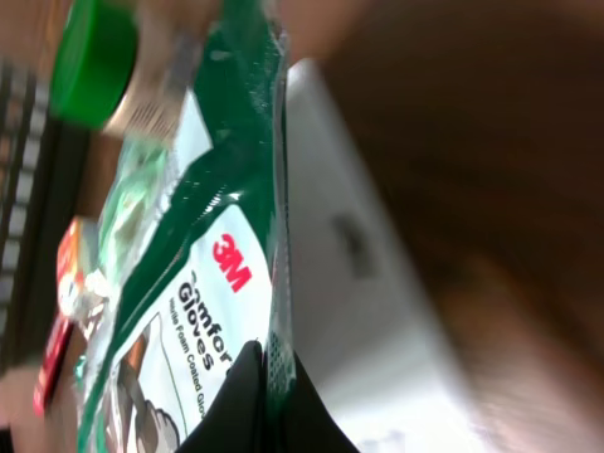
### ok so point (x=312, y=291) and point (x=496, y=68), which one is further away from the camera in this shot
Looks like point (x=312, y=291).

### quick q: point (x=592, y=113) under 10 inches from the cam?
Yes

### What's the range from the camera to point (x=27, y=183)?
15.6 inches.

